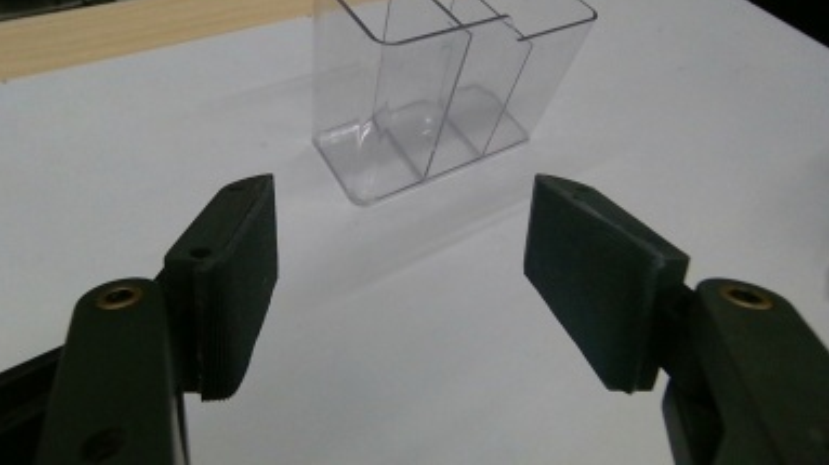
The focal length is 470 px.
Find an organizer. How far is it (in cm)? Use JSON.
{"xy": [440, 70], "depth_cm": 20.5}
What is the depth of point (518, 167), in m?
0.281
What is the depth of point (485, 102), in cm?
23.9
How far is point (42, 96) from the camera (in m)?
0.275
